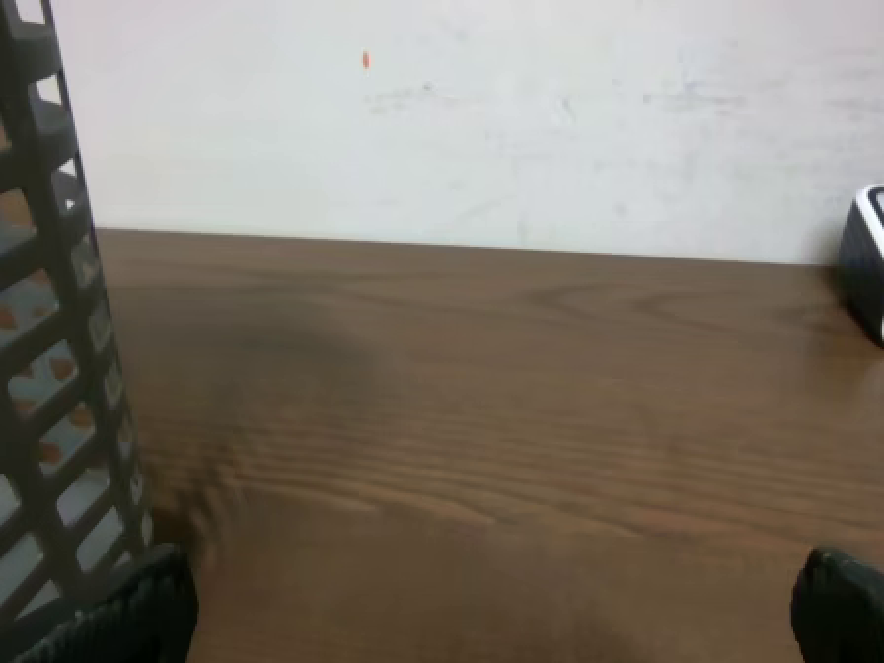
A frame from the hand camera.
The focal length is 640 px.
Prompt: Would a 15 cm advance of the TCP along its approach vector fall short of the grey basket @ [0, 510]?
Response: no

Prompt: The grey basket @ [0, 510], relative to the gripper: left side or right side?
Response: left

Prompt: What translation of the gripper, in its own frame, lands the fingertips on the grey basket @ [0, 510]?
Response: 13.7 cm to the left, 4.6 cm down, 7.1 cm forward

